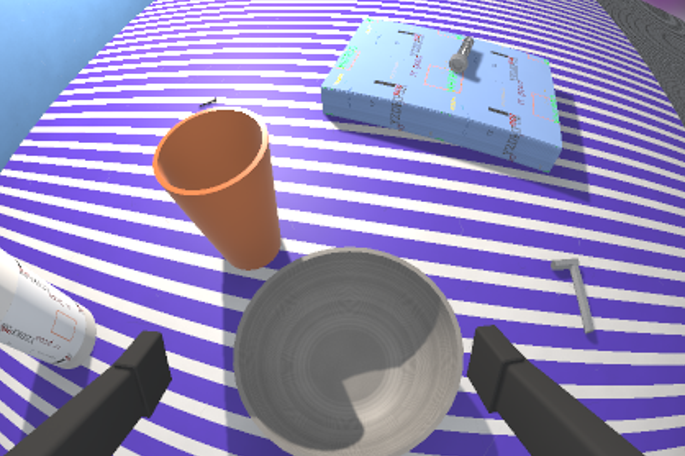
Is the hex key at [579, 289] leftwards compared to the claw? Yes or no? no
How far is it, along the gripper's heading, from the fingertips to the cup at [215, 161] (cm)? 14.2 centimetres from the fingertips.
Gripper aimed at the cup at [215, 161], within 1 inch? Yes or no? no
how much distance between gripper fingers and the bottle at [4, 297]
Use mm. Around 188 millimetres, I'd say.
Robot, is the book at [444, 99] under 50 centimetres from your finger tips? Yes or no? yes
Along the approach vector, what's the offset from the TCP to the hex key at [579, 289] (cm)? I'd say 11.3 centimetres.
